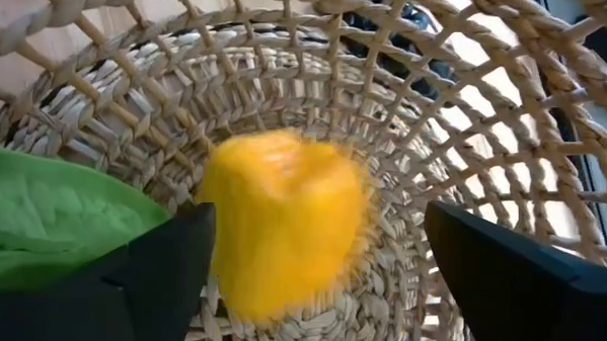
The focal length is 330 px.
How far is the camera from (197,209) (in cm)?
9.8

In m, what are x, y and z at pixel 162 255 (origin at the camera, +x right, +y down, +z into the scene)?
(-0.031, 0.019, 0.072)

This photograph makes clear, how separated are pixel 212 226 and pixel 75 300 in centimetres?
5.5

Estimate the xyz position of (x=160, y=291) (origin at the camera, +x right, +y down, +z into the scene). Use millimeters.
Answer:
(-31, 26, 71)

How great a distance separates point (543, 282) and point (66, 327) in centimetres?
8.2

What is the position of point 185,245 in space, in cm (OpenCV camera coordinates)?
(-3.0, 1.9, 8.3)

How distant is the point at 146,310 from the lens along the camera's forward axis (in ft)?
0.22

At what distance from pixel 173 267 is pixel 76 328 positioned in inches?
1.15

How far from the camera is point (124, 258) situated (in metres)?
0.07

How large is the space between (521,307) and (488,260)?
0.01 meters

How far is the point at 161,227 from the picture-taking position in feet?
0.28

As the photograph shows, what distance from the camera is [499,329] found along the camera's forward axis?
0.252 feet

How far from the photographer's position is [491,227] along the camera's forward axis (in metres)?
0.09

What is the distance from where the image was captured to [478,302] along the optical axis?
0.272 ft

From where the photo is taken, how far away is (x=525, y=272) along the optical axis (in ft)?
0.22

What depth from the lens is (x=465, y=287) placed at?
0.09 meters
